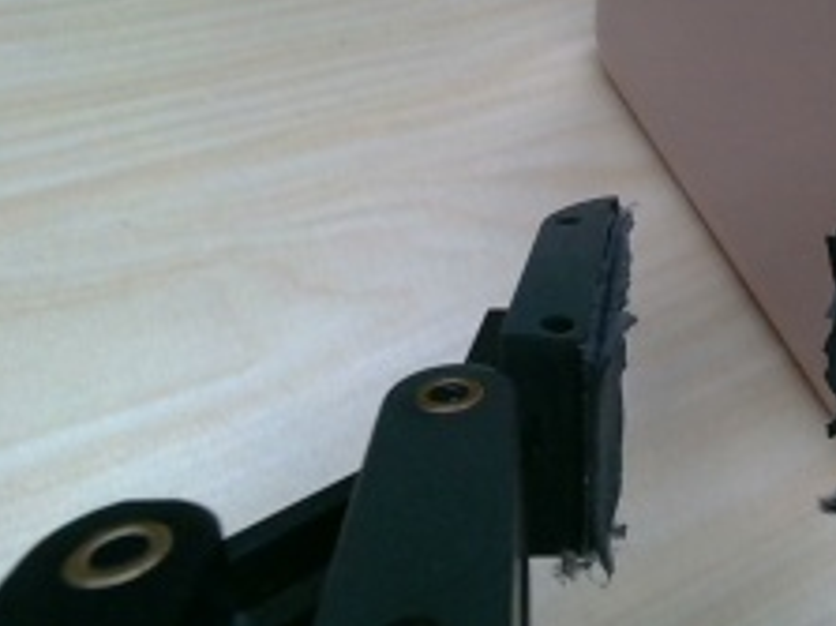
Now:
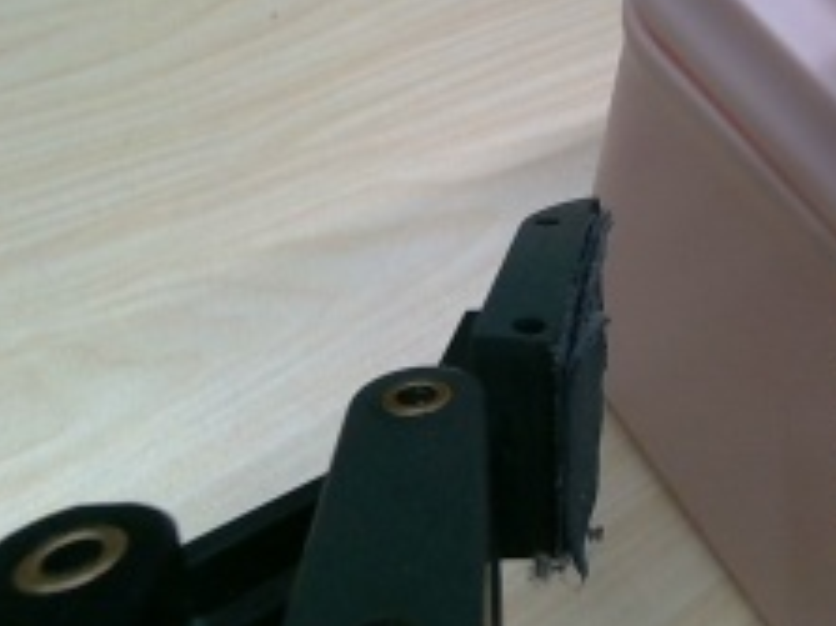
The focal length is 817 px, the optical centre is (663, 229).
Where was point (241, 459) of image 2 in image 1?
hidden
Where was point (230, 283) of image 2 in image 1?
[449, 212]
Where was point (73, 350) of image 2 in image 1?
[266, 269]
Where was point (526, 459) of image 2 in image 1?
on the gripper
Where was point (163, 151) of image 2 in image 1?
[380, 57]
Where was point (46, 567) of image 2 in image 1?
on the gripper
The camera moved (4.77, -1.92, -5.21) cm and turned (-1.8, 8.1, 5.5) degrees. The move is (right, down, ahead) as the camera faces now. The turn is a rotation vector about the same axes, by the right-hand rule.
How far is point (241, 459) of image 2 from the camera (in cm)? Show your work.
In image 1: hidden, so can't triangulate
Depth by eye ≈ 20.6 cm
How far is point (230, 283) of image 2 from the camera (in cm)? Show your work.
In image 1: (449, 212)
Lens distortion: small
With the camera's turn undone = (449, 212) rotated by (1.8, -8.1, -5.5) degrees = (318, 212)
Shift in x = 318 − 230 = 88 px
Pixels from centre = 318 − 663 = -345 px
Depth = (focal length × move right − pixels from centre × move ahead) ÷ shift = (817 × 4.77 − (-345) × (-5.21)) ÷ 88 = (3897.09 − 1797.45) ÷ 88 = 2099.64 ÷ 88 = 23.9 cm
